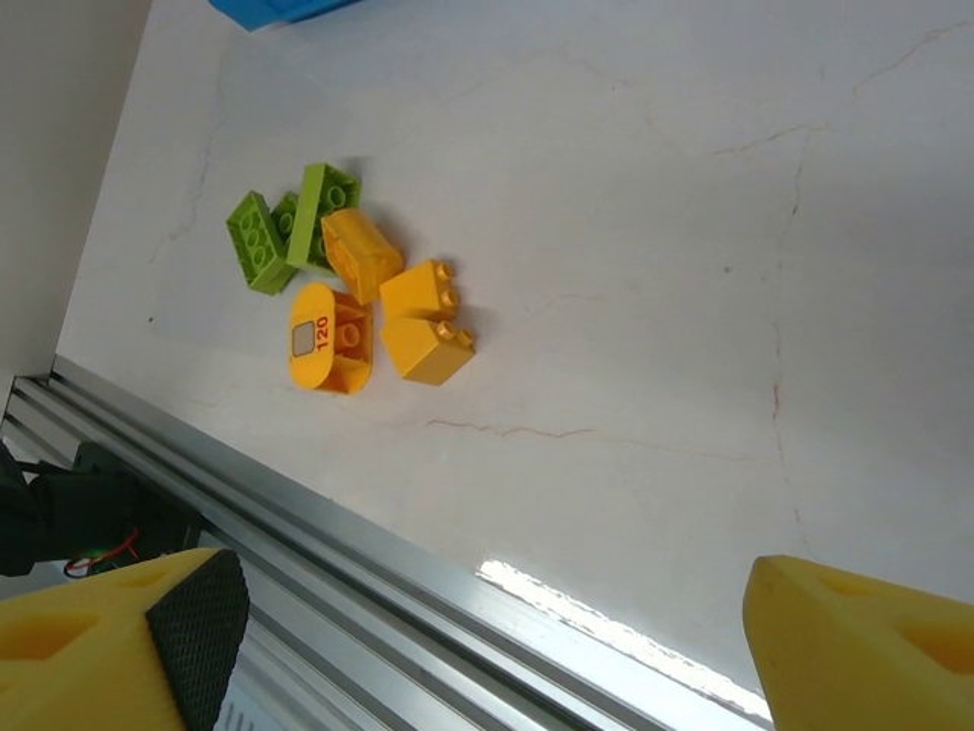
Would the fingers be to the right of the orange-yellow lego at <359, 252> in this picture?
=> yes
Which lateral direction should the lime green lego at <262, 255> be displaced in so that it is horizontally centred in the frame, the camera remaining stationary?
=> right
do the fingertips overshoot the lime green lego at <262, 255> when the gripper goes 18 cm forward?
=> no
